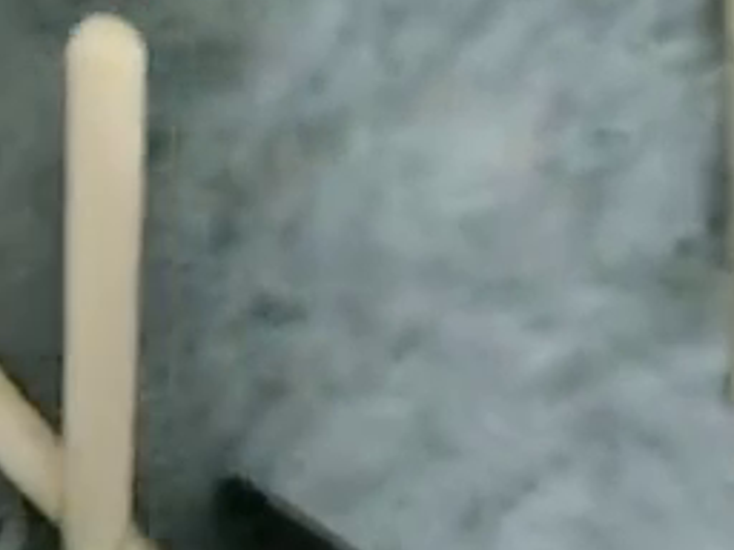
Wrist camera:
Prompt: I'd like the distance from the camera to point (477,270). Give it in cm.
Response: 11.8

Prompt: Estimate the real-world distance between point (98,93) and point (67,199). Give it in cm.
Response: 1.0

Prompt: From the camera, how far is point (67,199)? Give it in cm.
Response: 10.8

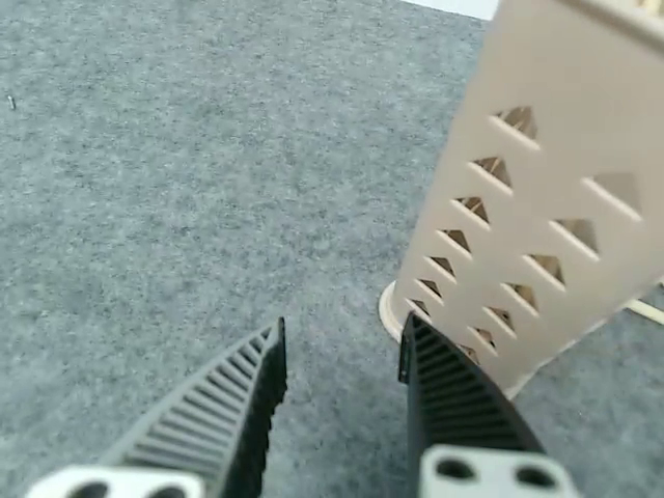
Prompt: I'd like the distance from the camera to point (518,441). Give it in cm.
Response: 8.1

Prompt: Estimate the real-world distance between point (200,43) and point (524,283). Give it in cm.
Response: 24.0

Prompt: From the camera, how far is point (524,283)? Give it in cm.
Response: 11.4

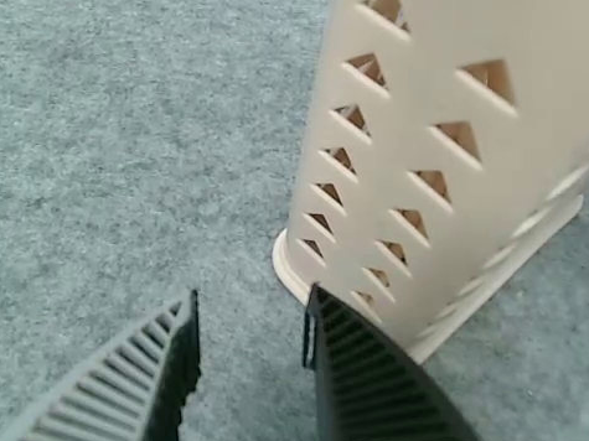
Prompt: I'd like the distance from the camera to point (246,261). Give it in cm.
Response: 19.8

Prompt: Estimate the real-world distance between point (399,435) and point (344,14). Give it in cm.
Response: 7.4

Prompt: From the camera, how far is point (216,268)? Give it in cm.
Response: 19.5

